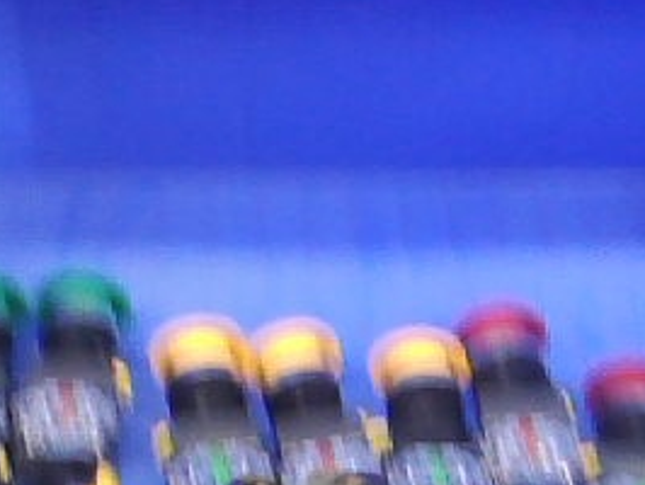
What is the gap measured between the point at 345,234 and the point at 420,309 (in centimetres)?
5.2

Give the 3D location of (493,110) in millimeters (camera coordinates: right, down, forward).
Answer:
(75, -58, 530)

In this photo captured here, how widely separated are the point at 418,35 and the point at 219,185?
0.381ft

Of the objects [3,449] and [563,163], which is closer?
[3,449]

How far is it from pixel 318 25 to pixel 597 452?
0.202m

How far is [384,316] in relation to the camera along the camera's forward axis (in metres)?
0.500

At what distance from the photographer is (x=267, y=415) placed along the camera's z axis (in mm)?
437

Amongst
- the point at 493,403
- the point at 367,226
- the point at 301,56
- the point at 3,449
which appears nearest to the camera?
the point at 3,449

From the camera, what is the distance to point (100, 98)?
1.672ft

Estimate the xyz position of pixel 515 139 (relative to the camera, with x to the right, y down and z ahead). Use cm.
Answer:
(8.7, -4.6, 54.2)

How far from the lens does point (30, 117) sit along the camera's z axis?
51.5 cm

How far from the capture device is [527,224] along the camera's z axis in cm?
54.3

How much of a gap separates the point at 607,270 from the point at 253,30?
0.187m

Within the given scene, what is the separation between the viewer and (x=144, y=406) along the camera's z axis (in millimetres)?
455

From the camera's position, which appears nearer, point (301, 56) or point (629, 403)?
point (629, 403)

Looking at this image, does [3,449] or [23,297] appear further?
[23,297]

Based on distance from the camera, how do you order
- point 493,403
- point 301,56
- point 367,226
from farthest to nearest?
point 367,226, point 301,56, point 493,403

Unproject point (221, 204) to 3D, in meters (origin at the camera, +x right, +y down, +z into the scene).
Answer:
(-0.046, -0.017, 0.538)

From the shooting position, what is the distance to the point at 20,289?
45.8cm

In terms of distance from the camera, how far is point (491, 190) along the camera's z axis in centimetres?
55.6

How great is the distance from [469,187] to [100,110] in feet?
0.566

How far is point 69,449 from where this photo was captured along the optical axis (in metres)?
0.410

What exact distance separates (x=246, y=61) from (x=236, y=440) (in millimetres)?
169
